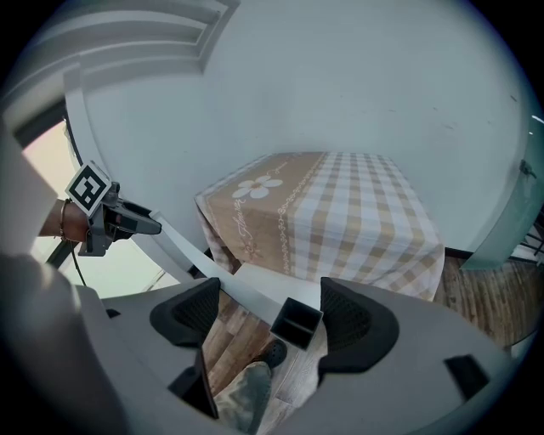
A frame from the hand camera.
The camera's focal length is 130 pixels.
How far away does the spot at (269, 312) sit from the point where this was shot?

Roughly 76 millimetres from the viewpoint.

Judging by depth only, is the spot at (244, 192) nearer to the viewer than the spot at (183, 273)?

Yes

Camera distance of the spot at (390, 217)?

Somewhere near 219 millimetres.

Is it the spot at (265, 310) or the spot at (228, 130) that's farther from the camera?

My answer is the spot at (228, 130).

